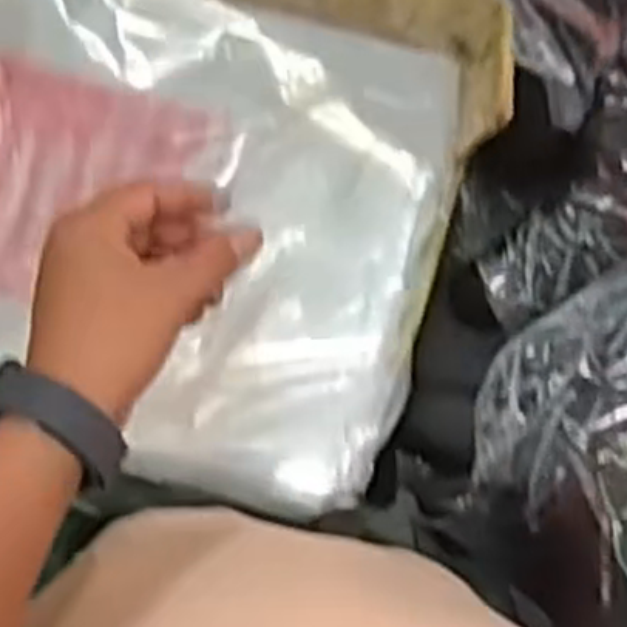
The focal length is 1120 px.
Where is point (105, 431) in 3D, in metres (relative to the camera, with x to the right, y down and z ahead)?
(-0.091, 0.052, 0.489)

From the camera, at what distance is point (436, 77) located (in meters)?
0.739

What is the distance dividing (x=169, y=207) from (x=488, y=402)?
25.0 centimetres

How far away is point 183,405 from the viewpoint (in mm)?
733

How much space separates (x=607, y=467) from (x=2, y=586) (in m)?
0.389

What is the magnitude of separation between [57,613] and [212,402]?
225 mm

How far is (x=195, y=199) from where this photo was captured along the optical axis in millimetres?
562

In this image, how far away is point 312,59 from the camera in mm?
739

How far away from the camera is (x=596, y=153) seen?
748 millimetres

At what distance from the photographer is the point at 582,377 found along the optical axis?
715mm

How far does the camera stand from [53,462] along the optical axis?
463mm

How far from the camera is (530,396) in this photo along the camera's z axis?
711 millimetres

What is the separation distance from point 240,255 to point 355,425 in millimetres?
184

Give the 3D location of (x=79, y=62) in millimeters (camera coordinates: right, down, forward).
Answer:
(-156, -168, 731)

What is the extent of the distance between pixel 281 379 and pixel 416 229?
0.131 m

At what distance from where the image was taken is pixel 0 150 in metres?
0.729

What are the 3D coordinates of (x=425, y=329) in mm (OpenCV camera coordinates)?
(73, 10, 768)

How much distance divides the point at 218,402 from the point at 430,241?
0.567 feet
